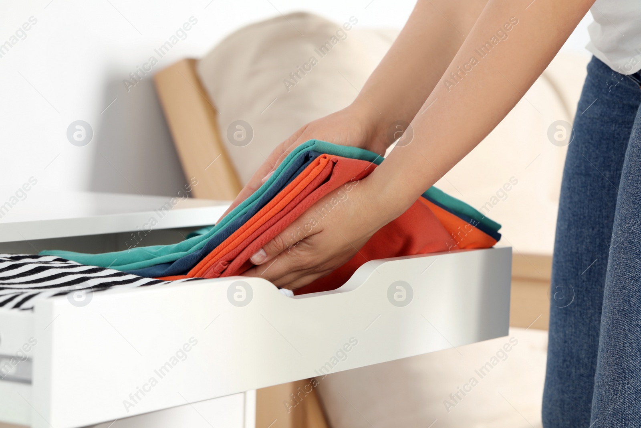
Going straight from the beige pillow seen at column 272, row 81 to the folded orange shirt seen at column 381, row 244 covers 579 mm.
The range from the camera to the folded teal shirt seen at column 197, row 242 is 672 mm.
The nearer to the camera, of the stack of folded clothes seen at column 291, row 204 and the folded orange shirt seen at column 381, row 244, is the stack of folded clothes.
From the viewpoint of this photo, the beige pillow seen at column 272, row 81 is 1247 mm away.
